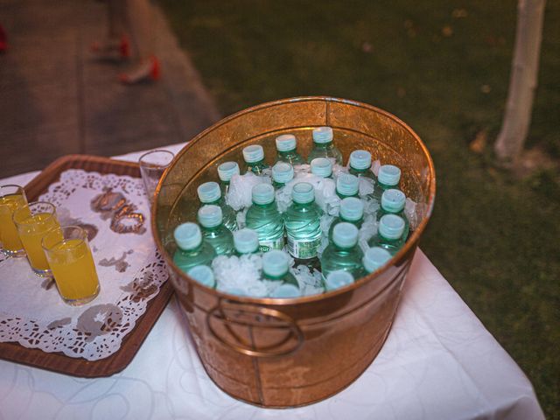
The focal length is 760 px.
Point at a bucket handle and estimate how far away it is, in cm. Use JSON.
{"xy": [256, 311], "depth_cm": 84.6}
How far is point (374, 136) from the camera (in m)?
1.122
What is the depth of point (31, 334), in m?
1.083
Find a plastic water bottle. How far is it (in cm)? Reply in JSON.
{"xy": [304, 224], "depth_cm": 106.8}
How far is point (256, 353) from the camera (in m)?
0.896
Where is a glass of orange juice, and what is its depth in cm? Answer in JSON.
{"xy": [72, 264], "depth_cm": 109.2}
